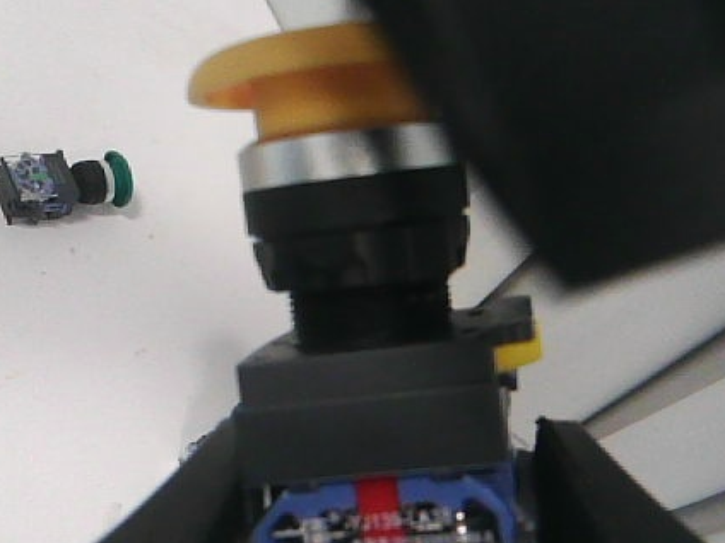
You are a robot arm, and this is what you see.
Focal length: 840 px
Point [288, 200] — depth (centimeters)? A rough figure will do. Return JSON.
=> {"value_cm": 11}
Please determine how far apart point [255, 402] and point [231, 388] are. Measure in centimeters. A rough figure will do. Return JSON.
=> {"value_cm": 47}
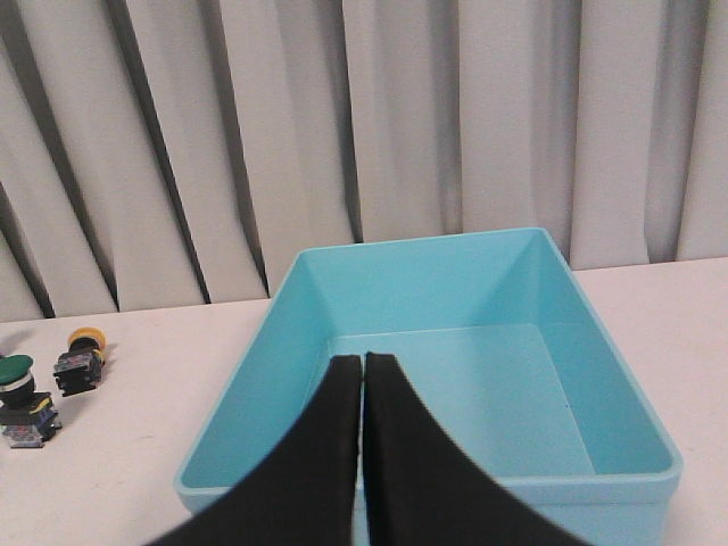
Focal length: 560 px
Point [48, 105] — depth (centimeters)? A rough figure will do. Return JSON.
=> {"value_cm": 65}
Please determine how far apart point [330, 61] and point [676, 213] are. Measure in centimeters. A rough figure will do. Return JSON.
=> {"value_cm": 42}
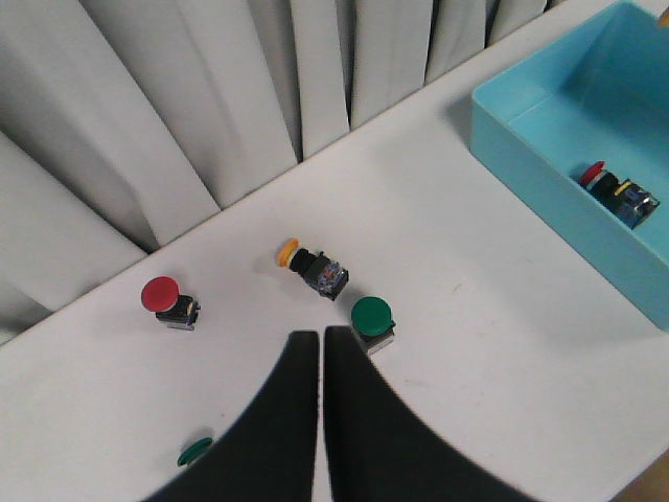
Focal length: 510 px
Point [31, 428] — depth (centimeters)? A rough figure will do. Return JSON.
=> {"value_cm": 55}
Please determine how far apart point [138, 207] and point [31, 428] are. Measure in centimeters. A rough figure will do. Return JSON.
=> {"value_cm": 26}
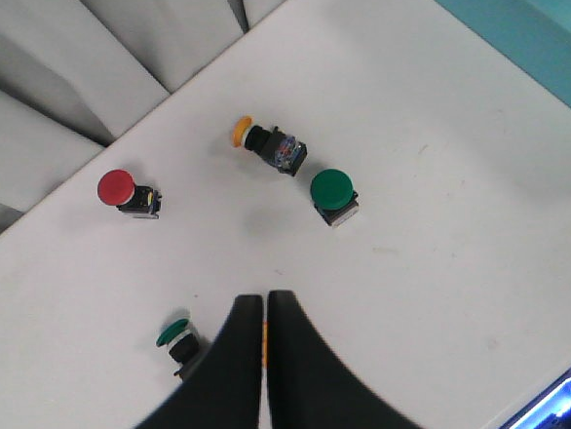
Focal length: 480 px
Point [377, 421] — depth (centimeters)? A rough figure will do. Return JSON.
=> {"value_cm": 7}
Please determine how far apart point [377, 421] and point [264, 274] are. Measure in centimeters. A rough figure will do. Return JSON.
=> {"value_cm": 44}
